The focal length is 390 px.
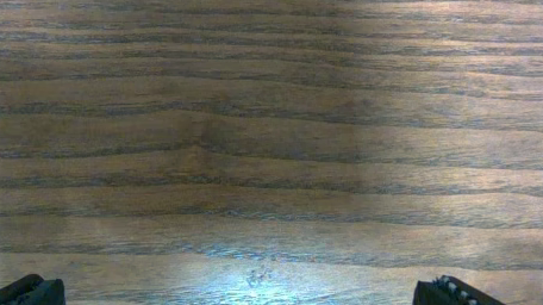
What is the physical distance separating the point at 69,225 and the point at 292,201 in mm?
70

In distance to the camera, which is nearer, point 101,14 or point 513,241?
point 101,14

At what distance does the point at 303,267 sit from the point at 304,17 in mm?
81

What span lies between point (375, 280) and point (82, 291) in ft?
0.311

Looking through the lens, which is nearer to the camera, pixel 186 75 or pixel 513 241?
pixel 186 75

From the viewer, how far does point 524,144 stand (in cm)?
14.1

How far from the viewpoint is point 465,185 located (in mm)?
137

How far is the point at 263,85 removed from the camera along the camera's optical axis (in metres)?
0.124

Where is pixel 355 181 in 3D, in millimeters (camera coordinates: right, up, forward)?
(27, -10, 130)

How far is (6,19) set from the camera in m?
0.109

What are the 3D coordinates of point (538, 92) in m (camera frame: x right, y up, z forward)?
(0.093, 0.021, 0.142)

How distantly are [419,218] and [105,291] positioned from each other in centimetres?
10.5

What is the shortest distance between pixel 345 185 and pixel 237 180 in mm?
36

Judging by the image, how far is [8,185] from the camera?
0.109 metres

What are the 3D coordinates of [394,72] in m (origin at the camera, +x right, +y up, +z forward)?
(0.040, 0.027, 0.132)

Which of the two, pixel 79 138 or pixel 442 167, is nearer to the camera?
pixel 79 138

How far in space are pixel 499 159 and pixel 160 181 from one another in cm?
11.5

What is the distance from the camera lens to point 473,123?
137 millimetres

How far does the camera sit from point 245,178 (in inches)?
4.83

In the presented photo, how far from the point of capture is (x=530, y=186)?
142 millimetres

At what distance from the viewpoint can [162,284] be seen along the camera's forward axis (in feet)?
0.387
